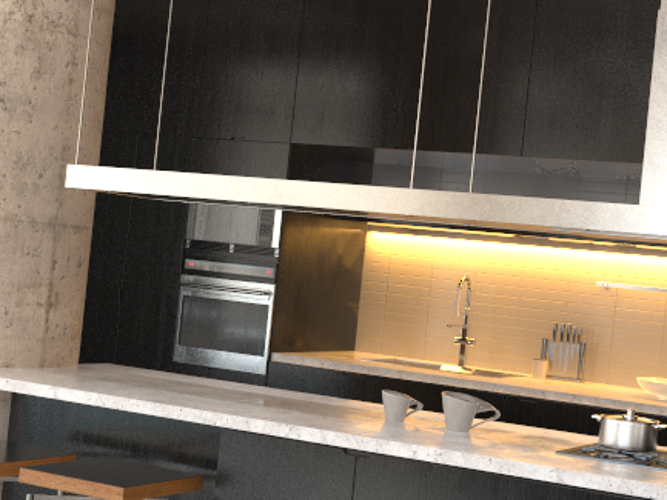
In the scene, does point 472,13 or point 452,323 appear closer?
point 472,13

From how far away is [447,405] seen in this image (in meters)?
4.87

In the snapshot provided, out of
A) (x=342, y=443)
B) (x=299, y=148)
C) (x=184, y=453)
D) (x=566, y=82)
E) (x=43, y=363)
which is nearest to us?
(x=342, y=443)

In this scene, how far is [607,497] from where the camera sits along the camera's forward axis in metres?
4.06

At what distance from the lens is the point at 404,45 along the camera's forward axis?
7631 mm

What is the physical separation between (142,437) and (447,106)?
2932 mm

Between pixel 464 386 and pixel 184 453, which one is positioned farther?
pixel 464 386

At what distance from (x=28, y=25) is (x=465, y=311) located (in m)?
3.53

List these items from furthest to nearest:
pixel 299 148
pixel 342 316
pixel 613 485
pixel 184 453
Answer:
pixel 342 316, pixel 299 148, pixel 184 453, pixel 613 485

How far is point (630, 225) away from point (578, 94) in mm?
2906

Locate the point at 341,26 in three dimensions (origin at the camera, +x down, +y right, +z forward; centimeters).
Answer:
(-128, 5, 785)

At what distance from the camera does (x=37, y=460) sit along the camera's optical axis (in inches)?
198

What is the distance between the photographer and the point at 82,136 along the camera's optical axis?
19.4 feet

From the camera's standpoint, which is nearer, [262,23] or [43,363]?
[43,363]

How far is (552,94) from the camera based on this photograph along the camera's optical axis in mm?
7169

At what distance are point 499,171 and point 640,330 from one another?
52.2 inches

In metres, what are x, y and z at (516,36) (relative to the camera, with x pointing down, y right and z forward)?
(-1.15, 0.98, 7.29)

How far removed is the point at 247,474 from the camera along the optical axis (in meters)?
4.72

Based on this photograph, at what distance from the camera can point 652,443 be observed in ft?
15.2

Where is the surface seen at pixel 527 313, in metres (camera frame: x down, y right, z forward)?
(0.38, 1.18, 8.25)

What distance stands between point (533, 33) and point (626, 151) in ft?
2.77

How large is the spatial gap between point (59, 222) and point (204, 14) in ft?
9.33

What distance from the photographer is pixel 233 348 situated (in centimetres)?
809
